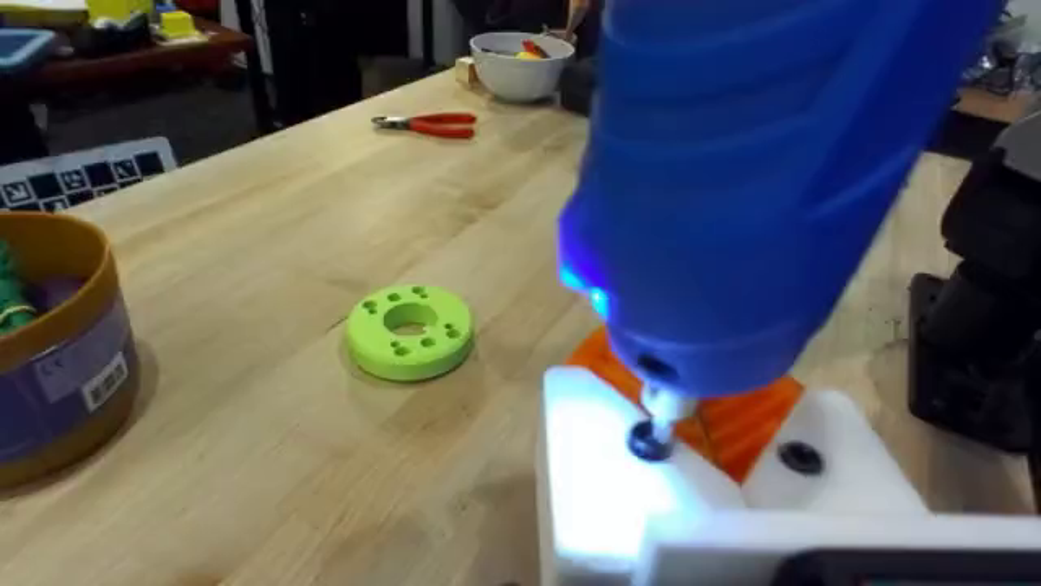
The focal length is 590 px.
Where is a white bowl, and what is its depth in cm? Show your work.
Position in the image: (521, 65)
Endpoints: (475, 67), (565, 67)
Apparent size = 565 - 475 = 90 px
Actual size: about 12.7 cm
Distance from the camera = focal length * actual size / apparent size = 590 * 12.7 / 90 = 83.3 cm
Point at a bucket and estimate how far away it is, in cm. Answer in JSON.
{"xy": [47, 352], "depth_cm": 28.3}
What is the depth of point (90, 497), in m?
0.314
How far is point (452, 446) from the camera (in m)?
0.357
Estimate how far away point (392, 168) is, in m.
0.666
